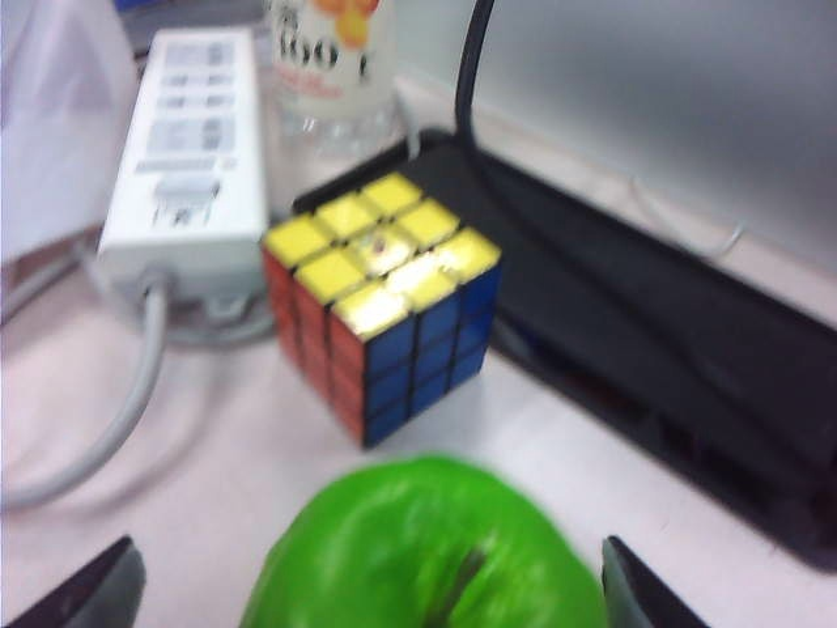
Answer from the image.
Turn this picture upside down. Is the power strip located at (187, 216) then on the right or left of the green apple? Right.
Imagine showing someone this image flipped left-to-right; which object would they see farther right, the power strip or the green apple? The power strip.
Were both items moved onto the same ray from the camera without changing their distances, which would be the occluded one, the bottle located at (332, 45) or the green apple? The bottle.
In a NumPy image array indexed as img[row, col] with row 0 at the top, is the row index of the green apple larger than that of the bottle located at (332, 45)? Yes.
